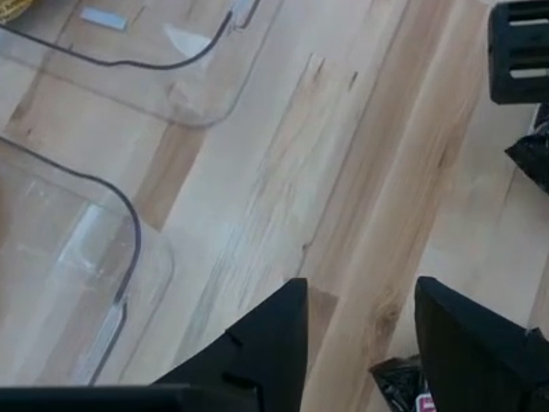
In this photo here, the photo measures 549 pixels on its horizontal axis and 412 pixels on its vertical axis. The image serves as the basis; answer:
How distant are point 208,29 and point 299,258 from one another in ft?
0.612

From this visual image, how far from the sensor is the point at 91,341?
0.981ft

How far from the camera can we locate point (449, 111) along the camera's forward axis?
32.7cm

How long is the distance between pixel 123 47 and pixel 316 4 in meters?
0.150

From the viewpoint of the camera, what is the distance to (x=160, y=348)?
0.297 meters

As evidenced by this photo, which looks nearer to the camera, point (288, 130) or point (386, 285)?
point (386, 285)

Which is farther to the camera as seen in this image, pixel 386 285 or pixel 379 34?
pixel 379 34

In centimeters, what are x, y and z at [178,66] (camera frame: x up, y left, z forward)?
(10.3, 7.0, 34.0)

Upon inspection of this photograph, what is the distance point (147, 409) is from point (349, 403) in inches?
11.07

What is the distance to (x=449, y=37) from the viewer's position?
340 millimetres

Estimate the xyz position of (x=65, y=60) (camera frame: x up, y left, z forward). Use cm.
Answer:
(10.6, 15.2, 34.4)

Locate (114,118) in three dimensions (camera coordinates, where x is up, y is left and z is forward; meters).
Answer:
(0.063, 0.113, 0.333)

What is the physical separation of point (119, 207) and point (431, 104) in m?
0.239

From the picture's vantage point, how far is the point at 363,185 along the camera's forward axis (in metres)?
0.317

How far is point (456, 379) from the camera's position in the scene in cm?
7.6

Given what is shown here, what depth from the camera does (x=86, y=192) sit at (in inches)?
12.67

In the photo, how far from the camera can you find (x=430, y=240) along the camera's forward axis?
307mm

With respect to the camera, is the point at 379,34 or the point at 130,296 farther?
the point at 379,34

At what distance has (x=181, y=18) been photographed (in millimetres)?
349

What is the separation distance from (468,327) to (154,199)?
27.3cm

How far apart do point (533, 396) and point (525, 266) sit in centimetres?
28.9
